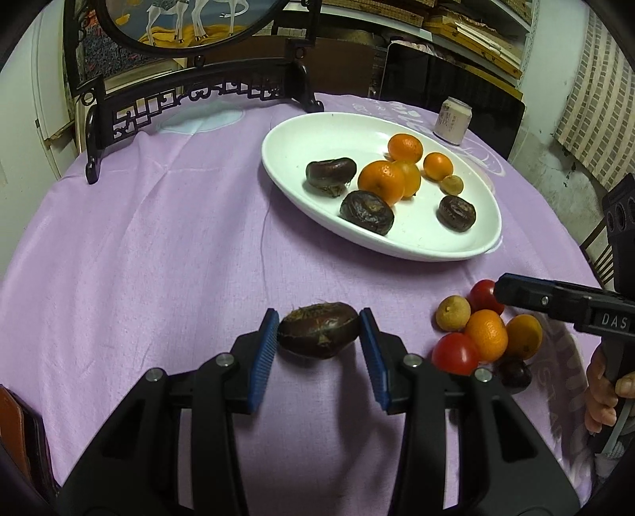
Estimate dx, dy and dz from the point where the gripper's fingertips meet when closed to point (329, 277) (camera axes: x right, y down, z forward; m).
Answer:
(0.008, -0.017, 0.035)

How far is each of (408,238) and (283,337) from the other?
13.2 cm

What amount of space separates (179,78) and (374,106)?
40.4 centimetres

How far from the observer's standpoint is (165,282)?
0.14 m

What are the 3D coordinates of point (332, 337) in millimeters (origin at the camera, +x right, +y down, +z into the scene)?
(7, 38, 105)

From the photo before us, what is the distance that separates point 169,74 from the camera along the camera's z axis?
236 millimetres

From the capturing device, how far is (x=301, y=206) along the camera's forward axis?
0.16m

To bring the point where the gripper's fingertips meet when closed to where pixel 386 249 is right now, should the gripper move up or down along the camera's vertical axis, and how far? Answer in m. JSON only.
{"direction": "up", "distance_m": 0.036}

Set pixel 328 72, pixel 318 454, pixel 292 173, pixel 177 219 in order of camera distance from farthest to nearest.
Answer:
pixel 328 72
pixel 292 173
pixel 177 219
pixel 318 454

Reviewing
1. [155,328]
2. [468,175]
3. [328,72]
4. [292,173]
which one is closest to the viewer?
[155,328]

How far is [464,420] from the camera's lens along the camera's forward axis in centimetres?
5.5

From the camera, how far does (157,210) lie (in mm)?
179

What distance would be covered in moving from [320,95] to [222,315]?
50.6 centimetres

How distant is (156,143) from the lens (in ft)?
0.88

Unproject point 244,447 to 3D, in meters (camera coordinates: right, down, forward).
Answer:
(-0.037, 0.099, 0.089)

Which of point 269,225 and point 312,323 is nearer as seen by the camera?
point 312,323

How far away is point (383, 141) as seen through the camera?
30.2 centimetres

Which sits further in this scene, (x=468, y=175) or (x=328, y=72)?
(x=328, y=72)

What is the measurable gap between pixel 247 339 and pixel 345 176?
149 millimetres

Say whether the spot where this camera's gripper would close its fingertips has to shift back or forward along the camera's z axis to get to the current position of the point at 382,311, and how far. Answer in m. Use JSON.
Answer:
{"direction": "forward", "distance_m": 0.023}

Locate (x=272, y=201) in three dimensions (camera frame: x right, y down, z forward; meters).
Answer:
(-0.039, -0.043, 0.203)

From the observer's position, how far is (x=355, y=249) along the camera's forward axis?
184 mm

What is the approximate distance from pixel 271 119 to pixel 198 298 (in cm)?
31.7

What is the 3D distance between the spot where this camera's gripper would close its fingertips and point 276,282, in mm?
39

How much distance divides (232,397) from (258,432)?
0.06 metres

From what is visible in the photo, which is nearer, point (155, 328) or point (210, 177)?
point (155, 328)

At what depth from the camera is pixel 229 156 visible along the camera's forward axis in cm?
25.6
